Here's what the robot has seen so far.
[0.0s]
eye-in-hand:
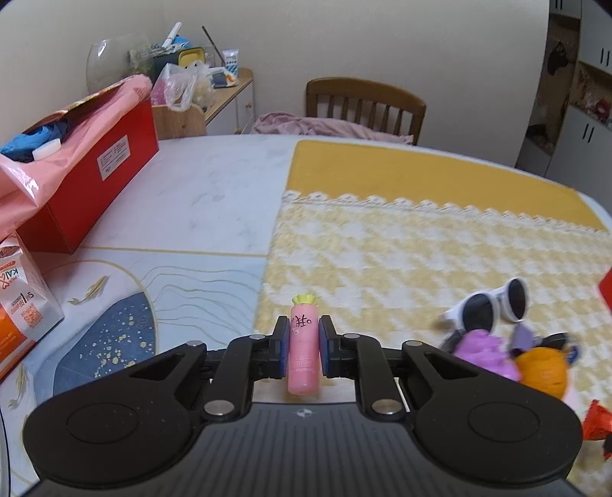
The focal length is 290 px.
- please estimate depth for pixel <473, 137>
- 1.064 m.
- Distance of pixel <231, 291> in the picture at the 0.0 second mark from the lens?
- 0.238 m.
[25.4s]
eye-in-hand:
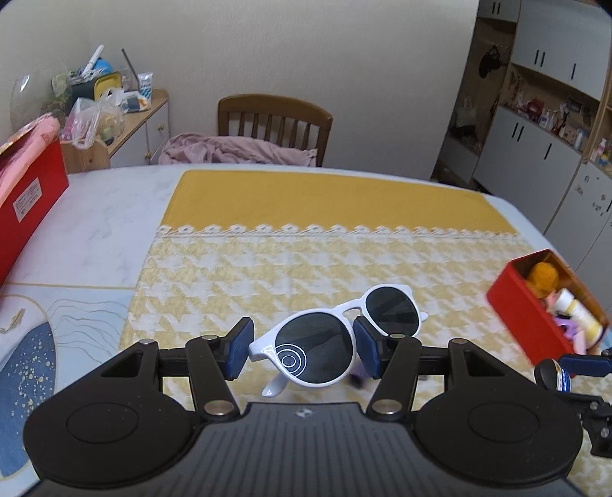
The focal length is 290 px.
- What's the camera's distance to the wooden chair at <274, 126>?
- 1.049 m.
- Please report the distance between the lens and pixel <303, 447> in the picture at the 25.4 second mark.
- 0.048 m.
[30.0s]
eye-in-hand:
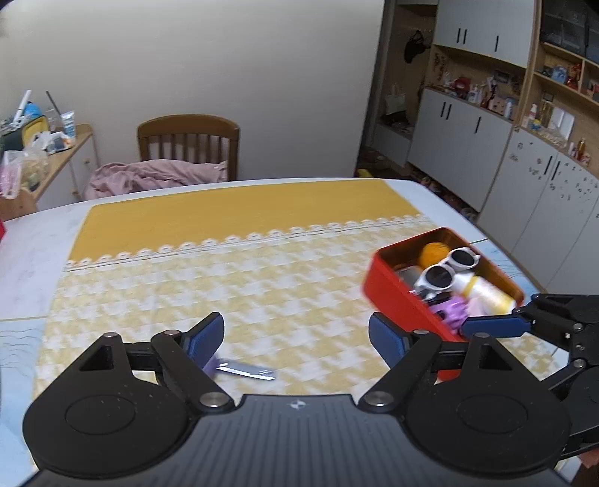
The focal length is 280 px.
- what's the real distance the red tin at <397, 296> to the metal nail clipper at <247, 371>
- 0.188 m.
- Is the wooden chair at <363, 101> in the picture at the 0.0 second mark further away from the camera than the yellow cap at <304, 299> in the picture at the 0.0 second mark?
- Yep.
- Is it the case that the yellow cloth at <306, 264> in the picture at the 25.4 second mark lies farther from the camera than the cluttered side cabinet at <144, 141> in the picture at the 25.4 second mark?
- Nope.
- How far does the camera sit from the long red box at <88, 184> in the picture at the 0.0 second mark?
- 0.276 m.
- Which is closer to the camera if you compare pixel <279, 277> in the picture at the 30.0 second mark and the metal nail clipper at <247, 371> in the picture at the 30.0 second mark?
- The metal nail clipper at <247, 371> in the picture at the 30.0 second mark.
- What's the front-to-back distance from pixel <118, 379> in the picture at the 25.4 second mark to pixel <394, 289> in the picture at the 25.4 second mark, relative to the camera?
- 0.118 m.
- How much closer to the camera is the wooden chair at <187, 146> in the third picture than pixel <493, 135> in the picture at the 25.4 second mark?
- 1.003 m.
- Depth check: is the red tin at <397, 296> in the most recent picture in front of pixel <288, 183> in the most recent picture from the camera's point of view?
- Yep.
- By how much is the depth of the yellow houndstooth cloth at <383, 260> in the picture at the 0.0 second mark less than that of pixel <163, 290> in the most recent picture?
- 0.070 m.
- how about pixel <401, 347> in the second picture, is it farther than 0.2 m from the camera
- Nope.
